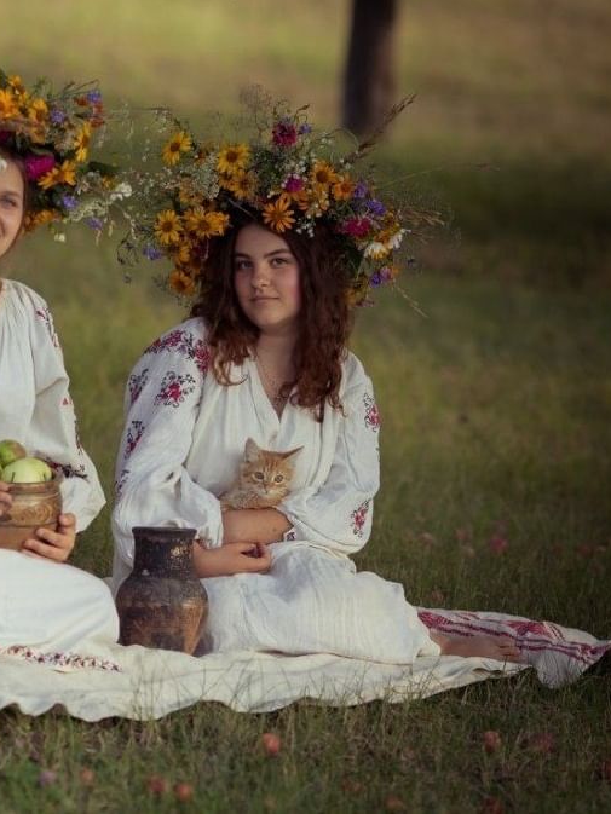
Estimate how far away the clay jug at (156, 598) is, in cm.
553.5
